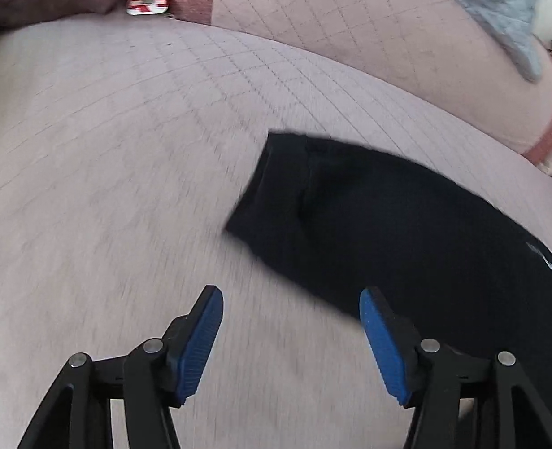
> what is distance between the spot at pixel column 128, row 198 and the spot at pixel column 285, row 142
Answer in cm.
about 13 cm
> How far is the pink quilted bed located at column 91, row 185 from where the picture was taken (cm)?
about 17 cm
> Find the distance between the spot at pixel column 354, row 213 and the camera. Answer in cm.
about 21 cm
